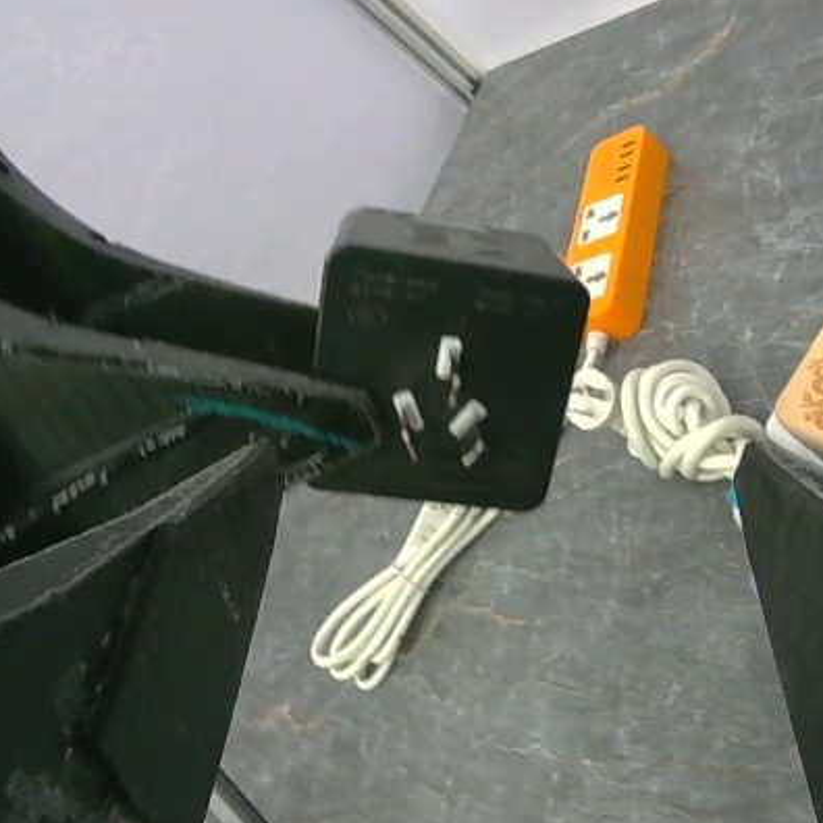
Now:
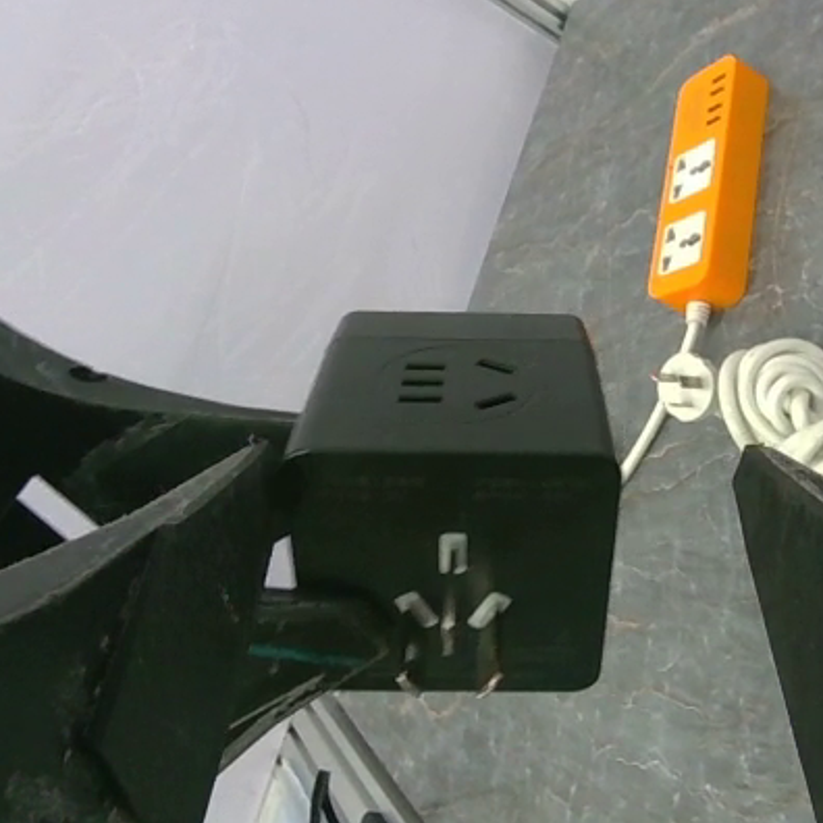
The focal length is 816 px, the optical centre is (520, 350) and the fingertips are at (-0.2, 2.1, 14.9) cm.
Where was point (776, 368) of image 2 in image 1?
[672, 382]
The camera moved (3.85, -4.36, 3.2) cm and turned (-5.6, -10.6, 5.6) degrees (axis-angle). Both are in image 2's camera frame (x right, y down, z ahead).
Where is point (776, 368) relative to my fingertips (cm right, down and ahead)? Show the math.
Same point in image 1: (672, 382)
Lens distortion: small
Corrected for the turn = (672, 382) rotated by (5.6, 10.6, -5.6) degrees = (835, 278)
Disparity in y = 278 - 368 = -90 px
Pixels from centre = 278 - 350 = -72 px
Depth = (focal length * move down - pixels from centre * move ahead) / disparity = (816 * (-4.36) - (-72) * 3.2) / (-90) = (-3557.76 - (-230.4)) / (-90) = -3327.36 / (-90) = 37.0 cm
Right of the camera = (x - centre x) * depth / focal length = (776 - 520) * 37.0 / 816 = 11.6 cm
Down from the camera = (y - centre y) * depth / focal length = (368 - 350) * 37.0 / 816 = 0.8 cm
From the fingertips = (right, down, depth) - fingertips = (11.6, 0.8, 37.0) - (-0.2, 2.1, 14.9) = (11.8, -1.3, 22.1) cm
Between the fingers? no
